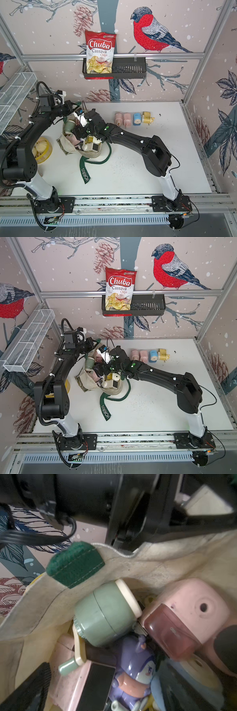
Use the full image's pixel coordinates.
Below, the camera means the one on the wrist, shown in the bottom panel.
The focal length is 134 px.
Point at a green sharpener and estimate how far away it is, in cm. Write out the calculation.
Location: (105, 616)
Opposite edges: (75, 604), (104, 645)
Apparent span = √((104 − 75)² + (645 − 604)²) = 50 px
Physical span ≈ 5.4 cm
Distance from the camera = focal length × physical span / apparent span = 134 × 5.4 / 50 = 14.5 cm
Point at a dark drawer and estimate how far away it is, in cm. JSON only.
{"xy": [96, 689], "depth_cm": 14.9}
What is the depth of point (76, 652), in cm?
13.7
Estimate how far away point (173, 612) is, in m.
0.143
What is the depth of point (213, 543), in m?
0.112
